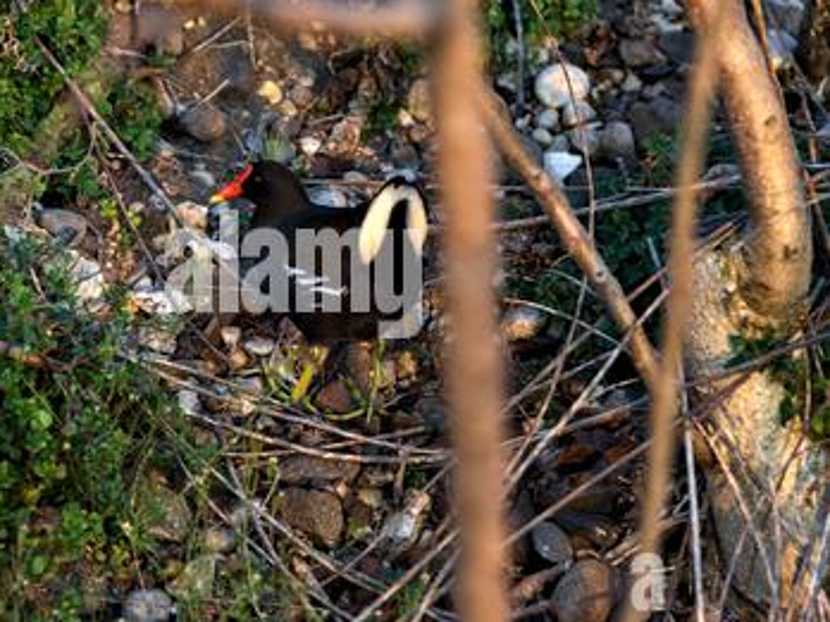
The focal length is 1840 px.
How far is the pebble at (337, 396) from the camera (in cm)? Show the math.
Edges: (315, 402), (353, 402)
True span ≈ 10.7 cm
Apparent span = 353 − 315 = 38 px
Distance = focal length × true span ÷ apparent span = 1840 × 10.7 ÷ 38 = 518.1 cm
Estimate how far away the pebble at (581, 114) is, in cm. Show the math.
Edges: (562, 114), (596, 114)
True span ≈ 10.9 cm
Apparent span = 596 − 562 = 34 px
Distance = focal length × true span ÷ apparent span = 1840 × 10.9 ÷ 34 = 589.9 cm
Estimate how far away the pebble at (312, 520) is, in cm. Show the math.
Edges: (280, 515), (344, 515)
True span ≈ 16.1 cm
Apparent span = 344 − 280 = 64 px
Distance = focal length × true span ÷ apparent span = 1840 × 16.1 ÷ 64 = 462.9 cm
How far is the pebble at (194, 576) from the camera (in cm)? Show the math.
Edges: (168, 586), (213, 586)
True span ≈ 10.8 cm
Apparent span = 213 − 168 = 45 px
Distance = focal length × true span ÷ apparent span = 1840 × 10.8 ÷ 45 = 441.6 cm
